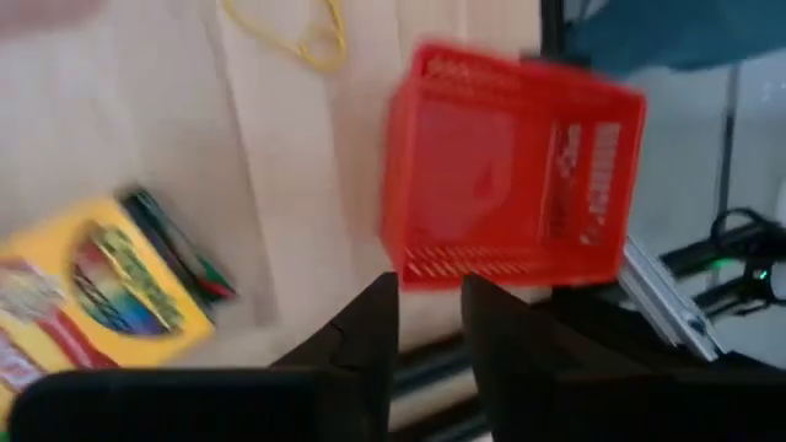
Camera view: the red basket at pixel [513, 134] left or right of the gripper? -> Right.
in gripper frame, up/down to the red basket at pixel [513, 134]? -> Up 2.3 centimetres.
Tool tip moves 20 centimetres along its heading. Still short of the red basket at pixel [513, 134] afterwards? Write 1 for yes and 0 for no. -> 0
